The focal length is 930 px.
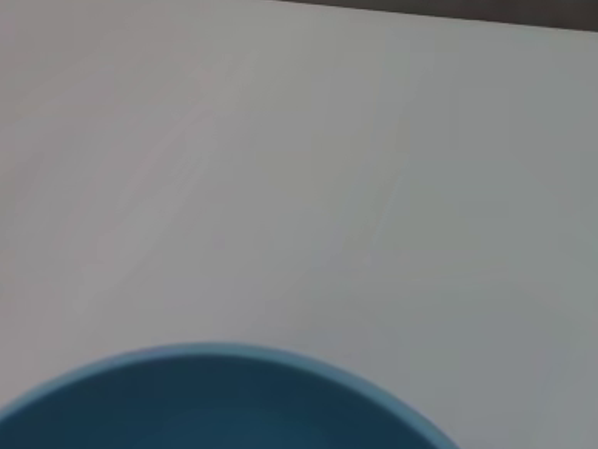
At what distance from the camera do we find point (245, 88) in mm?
504

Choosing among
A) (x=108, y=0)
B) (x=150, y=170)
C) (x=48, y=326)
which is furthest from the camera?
(x=108, y=0)

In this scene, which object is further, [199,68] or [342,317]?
[199,68]

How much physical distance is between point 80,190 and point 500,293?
0.217m

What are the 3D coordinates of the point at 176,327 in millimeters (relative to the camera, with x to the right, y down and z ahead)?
(-49, 42, 377)

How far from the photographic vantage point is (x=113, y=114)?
51.0 centimetres

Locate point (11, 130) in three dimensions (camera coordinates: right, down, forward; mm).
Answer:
(-157, -51, 518)

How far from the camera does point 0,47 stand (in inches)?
23.44

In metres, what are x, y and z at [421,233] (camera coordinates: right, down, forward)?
(0.052, 0.004, 0.390)

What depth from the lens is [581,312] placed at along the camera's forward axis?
0.342 m

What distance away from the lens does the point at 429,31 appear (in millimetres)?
511

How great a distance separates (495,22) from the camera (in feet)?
1.783

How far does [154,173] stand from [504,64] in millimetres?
185

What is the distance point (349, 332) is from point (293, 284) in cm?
3.7

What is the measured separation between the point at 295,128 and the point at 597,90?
5.75 inches

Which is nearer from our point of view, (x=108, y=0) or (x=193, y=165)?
(x=193, y=165)

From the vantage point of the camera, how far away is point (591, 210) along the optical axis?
38.1cm

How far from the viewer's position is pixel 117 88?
20.85 inches

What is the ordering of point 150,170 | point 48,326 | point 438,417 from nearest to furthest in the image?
point 438,417 < point 48,326 < point 150,170

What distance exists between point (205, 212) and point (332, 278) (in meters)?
0.080

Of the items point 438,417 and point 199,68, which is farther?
point 199,68

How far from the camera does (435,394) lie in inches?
12.88

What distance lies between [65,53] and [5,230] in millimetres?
164
